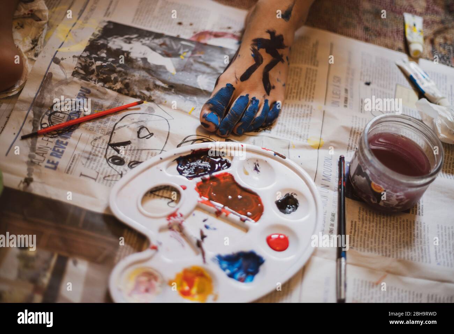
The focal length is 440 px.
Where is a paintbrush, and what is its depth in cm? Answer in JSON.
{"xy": [341, 233], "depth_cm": 44.1}
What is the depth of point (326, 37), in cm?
58.8
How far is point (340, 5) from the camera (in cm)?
61.9
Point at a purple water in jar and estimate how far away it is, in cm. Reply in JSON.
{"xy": [395, 162], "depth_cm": 45.4}
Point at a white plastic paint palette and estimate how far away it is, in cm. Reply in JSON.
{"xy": [214, 226], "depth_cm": 42.6}
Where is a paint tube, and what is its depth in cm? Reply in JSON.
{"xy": [422, 82], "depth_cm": 55.3}
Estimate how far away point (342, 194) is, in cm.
46.2
